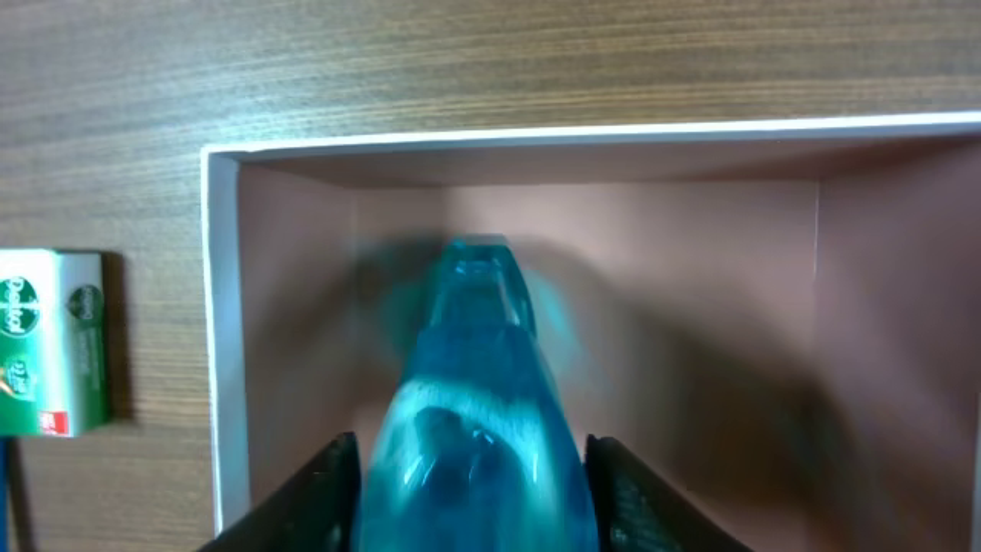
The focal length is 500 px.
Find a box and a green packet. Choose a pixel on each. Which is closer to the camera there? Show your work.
Box: pixel (747, 252), depth ~ 19.6 cm
Green packet: pixel (52, 304), depth ~ 22.0 cm
Comparison: 19.6 < 22.0
Closer: box
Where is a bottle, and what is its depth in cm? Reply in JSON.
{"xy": [475, 485], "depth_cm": 6.4}
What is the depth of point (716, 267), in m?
0.198
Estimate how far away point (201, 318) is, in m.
0.238
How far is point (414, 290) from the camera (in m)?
0.218
